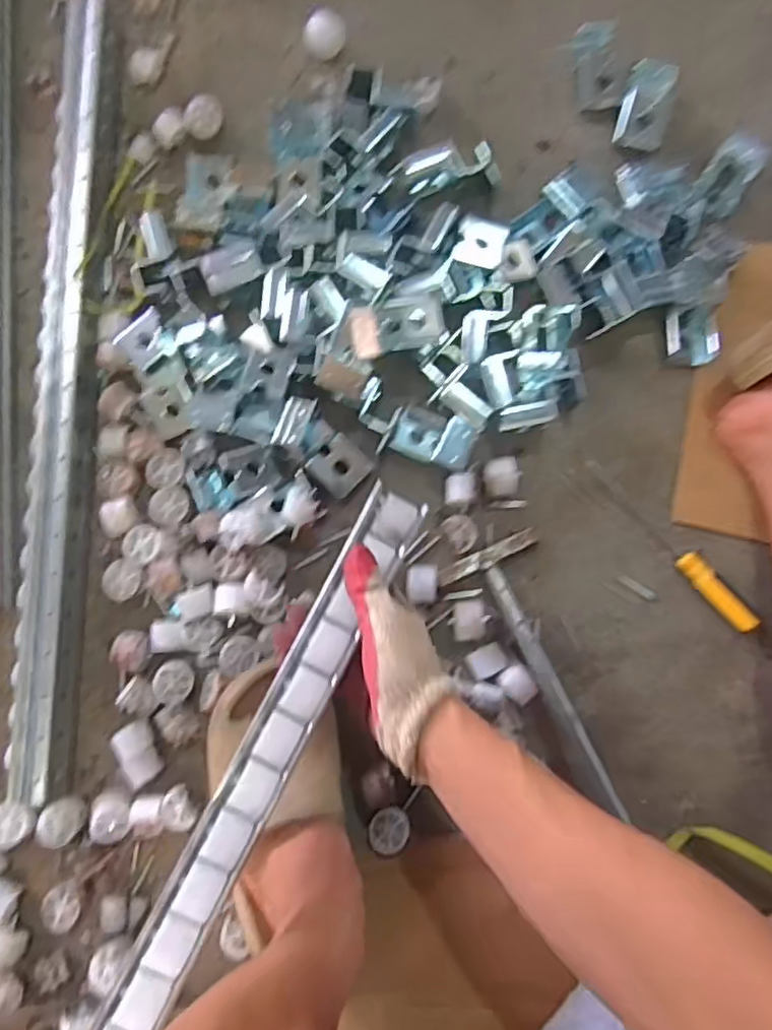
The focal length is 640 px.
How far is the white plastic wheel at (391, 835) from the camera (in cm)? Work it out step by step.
Edges: (388, 806), (388, 858)
Physical size ≈ 4.6 cm
Size in the image = 858 − 806 = 52 px
Distance = focal length × physical size / size in the image = 640 × 4.6 / 52 = 56.6 cm
